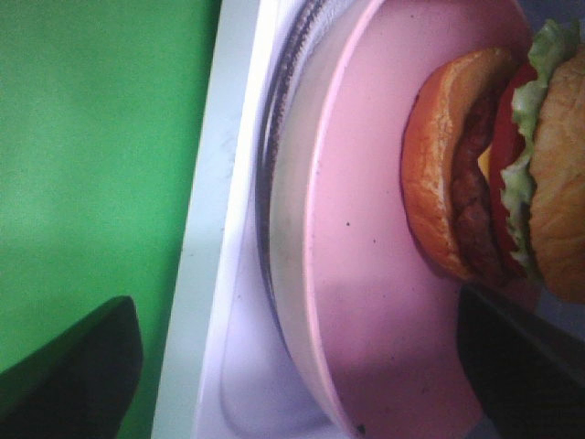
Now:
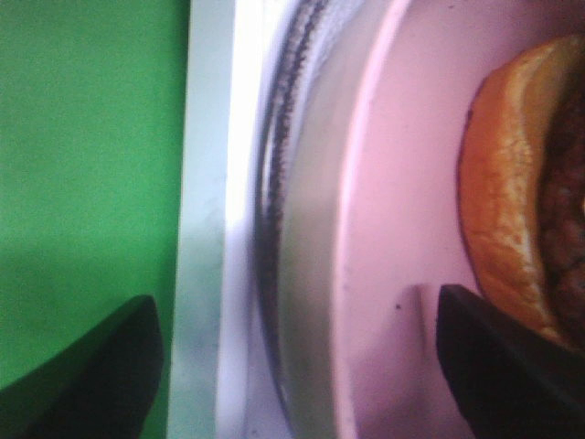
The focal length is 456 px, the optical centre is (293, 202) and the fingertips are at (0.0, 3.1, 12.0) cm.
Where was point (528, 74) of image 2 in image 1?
[459, 70]
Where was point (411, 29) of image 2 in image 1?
[381, 29]
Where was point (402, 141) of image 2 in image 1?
[363, 108]
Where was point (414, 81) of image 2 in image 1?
[377, 67]
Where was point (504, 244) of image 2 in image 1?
[426, 188]
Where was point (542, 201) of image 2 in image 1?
[455, 160]
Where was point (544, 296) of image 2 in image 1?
[450, 228]
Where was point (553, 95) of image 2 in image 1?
[474, 88]
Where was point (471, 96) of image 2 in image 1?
[419, 85]
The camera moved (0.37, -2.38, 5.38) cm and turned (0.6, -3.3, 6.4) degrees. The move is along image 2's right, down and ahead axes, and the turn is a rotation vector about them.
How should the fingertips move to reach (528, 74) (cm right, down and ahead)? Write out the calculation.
Same point in image 1: (459, 70)
Lens distortion: small
Without the rotation = (459, 70) rotated by (-0.6, 3.3, -6.4) degrees = (473, 53)
Parallax in x = 473 - 528 = -55 px
Pixels from centre = 473 - 293 = 180 px
Depth = (focal length × move right - pixels from centre × move ahead) / parallax = (456 × 0.37 - 180 × 5.38) / (-55) = (168.72 - 968.4) / (-55) = -799.68 / (-55) = 14.5 cm
Right of the camera = (x - centre x) × depth / focal length = (528 - 293) × 14.5 / 456 = 7.5 cm
Down from the camera = (y - centre y) × depth / focal length = (74 - 202) × 14.5 / 456 = -4.1 cm
Offset = (right, down, depth) - fingertips = (7.5, -4.1, 14.5) - (0.0, 3.1, 12.0) = (7.5, -7.2, 2.5) cm
Is that point where the fingertips would close? no
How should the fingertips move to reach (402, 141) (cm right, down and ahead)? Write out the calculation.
Same point in image 1: (363, 108)
Lens distortion: small
Without the rotation = (363, 108) rotated by (-0.6, 3.3, -6.4) degrees = (379, 103)
Parallax in y = 103 - 141 = -38 px
Pixels from centre = 103 - 202 = -99 px
Depth = (focal length × move down - pixels from centre × move ahead) / parallax = (456 × (-2.38) - (-99) × 5.38) / (-38) = (-1085.28 - (-532.62)) / (-38) = -552.66 / (-38) = 14.5 cm
Right of the camera = (x - centre x) × depth / focal length = (402 - 293) × 14.5 / 456 = 3.5 cm
Down from the camera = (y - centre y) × depth / focal length = (141 - 202) × 14.5 / 456 = -1.9 cm
Offset = (right, down, depth) - fingertips = (3.5, -1.9, 14.5) - (0.0, 3.1, 12.0) = (3.5, -5.0, 2.5) cm
Is that point where the fingertips would close? no
